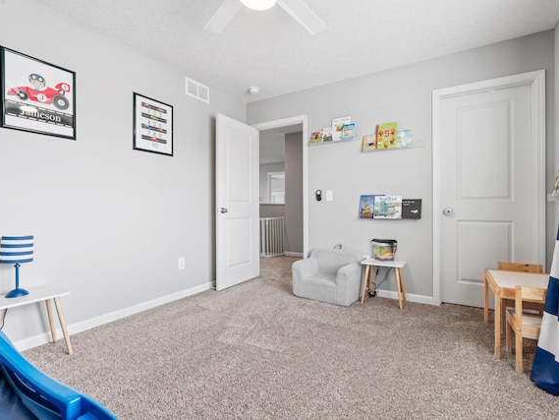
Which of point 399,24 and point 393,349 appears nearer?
point 393,349

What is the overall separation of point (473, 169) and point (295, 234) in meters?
3.65

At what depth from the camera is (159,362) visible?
1.81 m

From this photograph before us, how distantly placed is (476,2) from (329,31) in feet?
3.47

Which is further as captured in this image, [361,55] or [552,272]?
[361,55]

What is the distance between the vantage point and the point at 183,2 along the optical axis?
6.87 ft

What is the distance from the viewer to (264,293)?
3.22 m

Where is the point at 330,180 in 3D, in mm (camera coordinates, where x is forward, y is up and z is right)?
(3408, 346, 603)

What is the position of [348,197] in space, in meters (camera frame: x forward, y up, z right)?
(3.29, 0.14, 0.78)

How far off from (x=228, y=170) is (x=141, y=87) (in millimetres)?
1199

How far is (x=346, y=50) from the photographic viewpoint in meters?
2.69

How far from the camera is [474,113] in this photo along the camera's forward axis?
8.81 ft

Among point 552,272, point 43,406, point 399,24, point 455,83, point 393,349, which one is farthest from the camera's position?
point 455,83

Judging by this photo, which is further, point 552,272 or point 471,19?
point 471,19

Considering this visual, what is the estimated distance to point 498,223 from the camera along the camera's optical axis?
2599mm

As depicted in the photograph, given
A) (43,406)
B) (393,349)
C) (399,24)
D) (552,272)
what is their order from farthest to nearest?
1. (399,24)
2. (393,349)
3. (552,272)
4. (43,406)

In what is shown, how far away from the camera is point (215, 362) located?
1798 millimetres

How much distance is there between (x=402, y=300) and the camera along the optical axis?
279 centimetres

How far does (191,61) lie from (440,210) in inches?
113

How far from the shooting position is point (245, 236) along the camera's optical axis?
3.74m

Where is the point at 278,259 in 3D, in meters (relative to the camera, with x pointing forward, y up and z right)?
(5.48, -0.92, -0.01)

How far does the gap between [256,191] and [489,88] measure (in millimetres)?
2767

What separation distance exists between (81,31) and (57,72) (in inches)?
16.1
